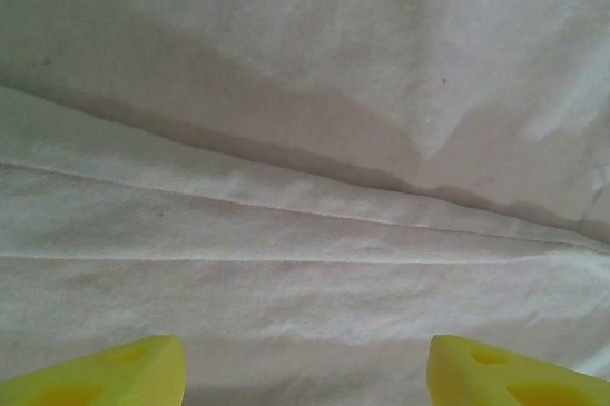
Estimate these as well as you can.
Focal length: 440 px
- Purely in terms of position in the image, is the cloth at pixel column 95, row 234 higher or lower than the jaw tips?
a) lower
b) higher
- b
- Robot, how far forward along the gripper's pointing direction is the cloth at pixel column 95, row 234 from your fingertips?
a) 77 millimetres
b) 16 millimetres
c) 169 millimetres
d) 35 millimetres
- d
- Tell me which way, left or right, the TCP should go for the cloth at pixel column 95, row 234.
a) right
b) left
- b
